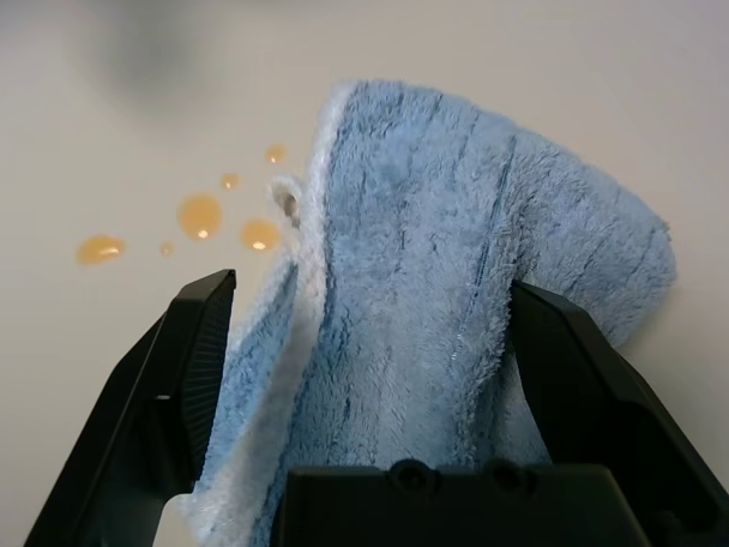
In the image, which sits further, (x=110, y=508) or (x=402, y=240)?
(x=402, y=240)

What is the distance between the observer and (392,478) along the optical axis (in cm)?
6.3

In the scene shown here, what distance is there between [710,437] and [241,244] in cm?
16.9

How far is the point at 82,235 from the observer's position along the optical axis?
19.5cm

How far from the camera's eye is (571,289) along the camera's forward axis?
0.120 meters

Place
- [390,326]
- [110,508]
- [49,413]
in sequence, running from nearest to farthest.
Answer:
[110,508], [390,326], [49,413]

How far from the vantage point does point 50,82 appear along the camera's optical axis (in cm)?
22.0

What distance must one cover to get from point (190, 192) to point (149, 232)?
23 mm

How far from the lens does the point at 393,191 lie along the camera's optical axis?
12.8cm

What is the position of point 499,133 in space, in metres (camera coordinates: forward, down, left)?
(0.126, -0.037, -0.036)

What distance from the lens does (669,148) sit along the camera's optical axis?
0.165 meters

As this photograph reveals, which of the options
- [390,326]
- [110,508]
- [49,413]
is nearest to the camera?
[110,508]

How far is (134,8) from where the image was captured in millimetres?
224

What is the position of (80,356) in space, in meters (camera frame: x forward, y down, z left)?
(0.181, 0.032, 0.110)

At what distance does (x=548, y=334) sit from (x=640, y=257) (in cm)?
4.1

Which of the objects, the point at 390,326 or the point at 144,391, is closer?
the point at 144,391

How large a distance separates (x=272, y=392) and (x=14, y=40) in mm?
236

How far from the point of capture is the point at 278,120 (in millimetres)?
192

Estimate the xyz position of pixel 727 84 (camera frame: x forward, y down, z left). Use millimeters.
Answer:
(168, -68, -131)

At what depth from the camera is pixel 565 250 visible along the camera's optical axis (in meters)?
0.120

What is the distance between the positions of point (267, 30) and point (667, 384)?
0.206 meters

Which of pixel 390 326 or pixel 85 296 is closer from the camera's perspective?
pixel 390 326

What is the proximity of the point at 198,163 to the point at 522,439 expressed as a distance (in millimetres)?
157
